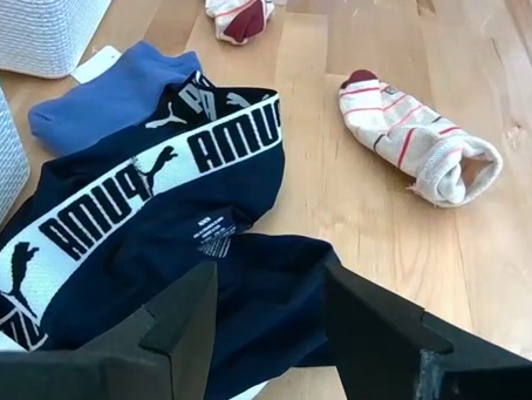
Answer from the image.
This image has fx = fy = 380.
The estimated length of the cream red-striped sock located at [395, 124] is 5 inches.
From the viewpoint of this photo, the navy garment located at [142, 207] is 9 inches away.
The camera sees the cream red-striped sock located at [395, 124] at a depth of 11 inches.
